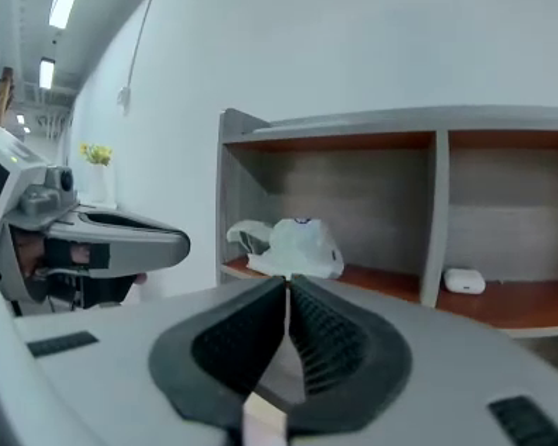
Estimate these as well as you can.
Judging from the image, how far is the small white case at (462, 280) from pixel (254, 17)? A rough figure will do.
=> 29 inches
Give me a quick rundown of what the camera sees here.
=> A dark two-jaw gripper is in the foreground over a light surface, facing a grey shelf unit with reddish-brown shelf boards. The left compartment has a crumpled white plastic bag and the right one has a small white case. Off to the left, a hand is on another grey and black handheld device, with yellow flowers by the white wall behind it.
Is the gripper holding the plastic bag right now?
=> No, it isn't.
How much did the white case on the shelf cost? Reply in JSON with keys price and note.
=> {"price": null, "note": "can't tell the cost from a photo"}
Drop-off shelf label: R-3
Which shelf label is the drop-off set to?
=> The drop-off is set to shelf R-3.
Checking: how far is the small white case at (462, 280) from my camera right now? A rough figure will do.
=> 9 inches
